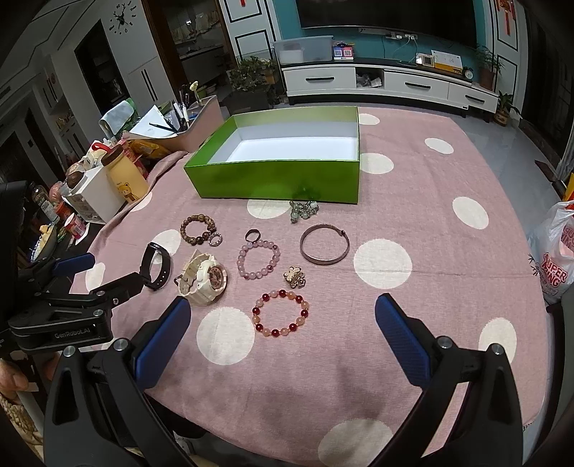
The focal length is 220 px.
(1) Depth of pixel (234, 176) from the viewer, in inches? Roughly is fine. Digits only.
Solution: 13
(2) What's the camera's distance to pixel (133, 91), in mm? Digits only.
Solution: 2022
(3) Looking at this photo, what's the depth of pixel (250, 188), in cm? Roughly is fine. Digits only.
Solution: 34
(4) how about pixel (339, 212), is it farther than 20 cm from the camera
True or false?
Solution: true
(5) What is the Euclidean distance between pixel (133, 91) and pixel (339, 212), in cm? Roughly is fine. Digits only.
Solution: 334
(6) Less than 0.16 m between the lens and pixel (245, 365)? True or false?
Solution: false
